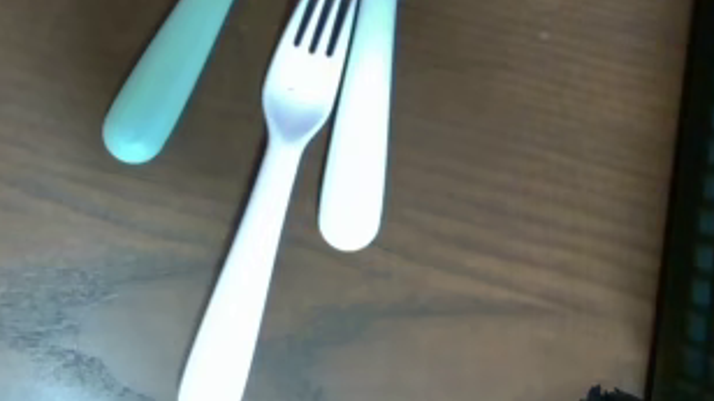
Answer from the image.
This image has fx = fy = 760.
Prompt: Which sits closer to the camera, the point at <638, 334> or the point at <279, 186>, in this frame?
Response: the point at <279, 186>

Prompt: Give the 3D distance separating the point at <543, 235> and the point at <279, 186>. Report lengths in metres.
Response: about 0.10 m

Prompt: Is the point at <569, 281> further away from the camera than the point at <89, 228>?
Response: yep

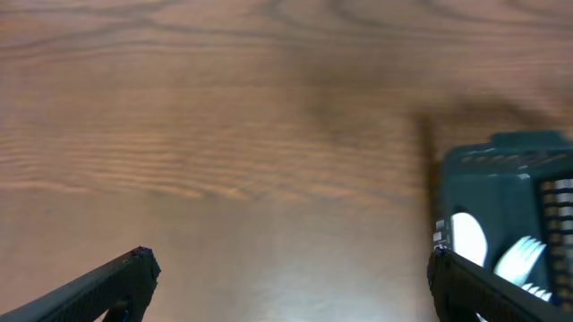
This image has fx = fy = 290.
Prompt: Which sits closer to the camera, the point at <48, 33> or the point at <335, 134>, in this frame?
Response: the point at <335, 134>

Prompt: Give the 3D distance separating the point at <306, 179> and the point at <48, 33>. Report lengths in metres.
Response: about 0.46 m

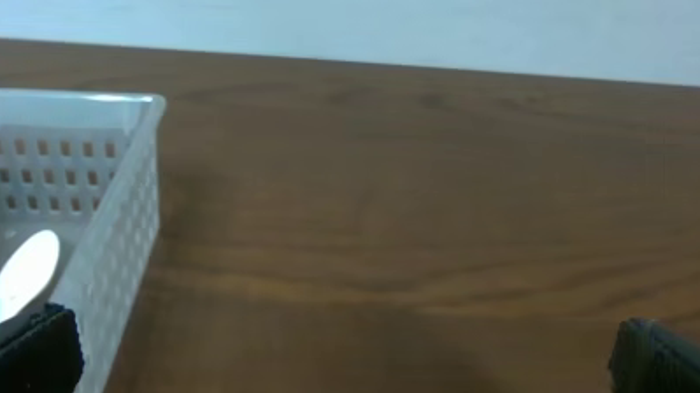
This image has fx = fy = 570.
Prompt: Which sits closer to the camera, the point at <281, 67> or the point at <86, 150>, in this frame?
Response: the point at <86, 150>

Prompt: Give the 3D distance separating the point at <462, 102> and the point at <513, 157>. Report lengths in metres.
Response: about 0.10 m

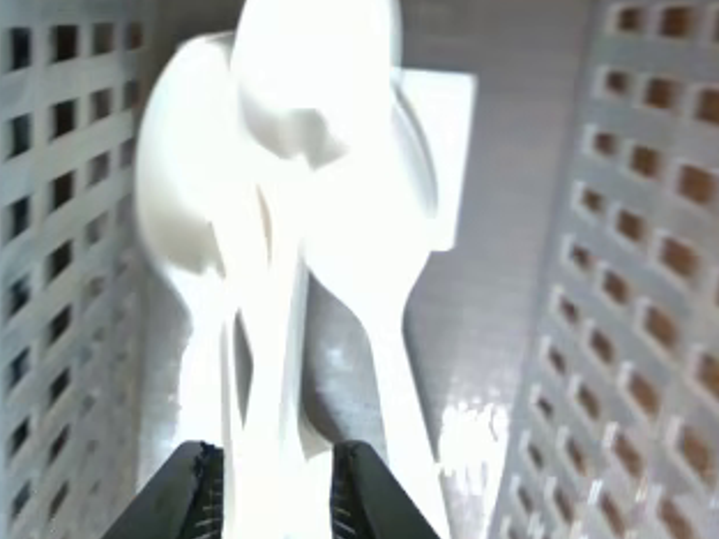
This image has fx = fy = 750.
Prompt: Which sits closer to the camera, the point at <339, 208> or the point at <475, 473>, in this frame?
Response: the point at <339, 208>

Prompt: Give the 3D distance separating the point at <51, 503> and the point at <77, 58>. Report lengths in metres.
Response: about 0.09 m

